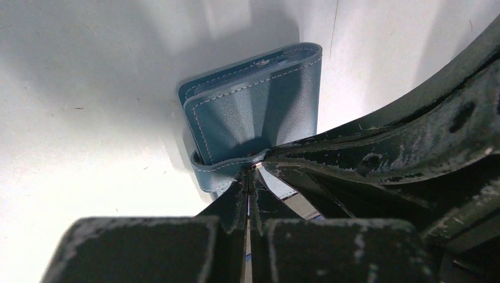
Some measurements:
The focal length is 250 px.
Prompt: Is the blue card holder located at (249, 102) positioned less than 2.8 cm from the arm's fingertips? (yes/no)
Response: no

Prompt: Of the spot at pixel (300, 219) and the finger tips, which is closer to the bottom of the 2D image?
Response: the spot at pixel (300, 219)

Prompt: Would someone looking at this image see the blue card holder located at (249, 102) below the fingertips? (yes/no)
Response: no

